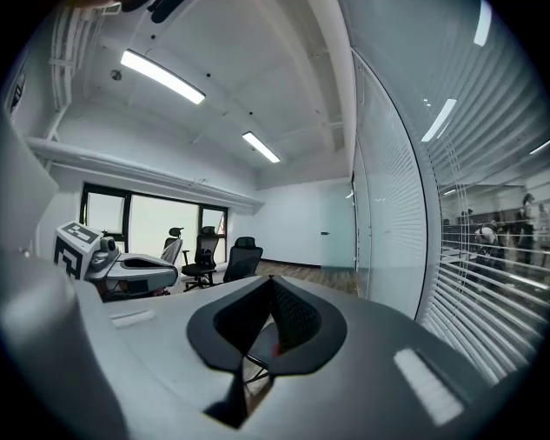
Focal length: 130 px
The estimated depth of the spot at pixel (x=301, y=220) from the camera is 3.24 m.
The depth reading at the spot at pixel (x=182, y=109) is 1.55 m.
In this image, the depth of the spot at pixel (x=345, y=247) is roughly 2.69 m.
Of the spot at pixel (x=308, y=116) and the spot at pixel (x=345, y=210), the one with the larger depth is the spot at pixel (x=345, y=210).
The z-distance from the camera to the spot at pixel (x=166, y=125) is 1.71 m.
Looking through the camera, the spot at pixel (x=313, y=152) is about 3.07 m away.
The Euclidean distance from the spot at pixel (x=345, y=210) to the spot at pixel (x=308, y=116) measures 2.05 m.
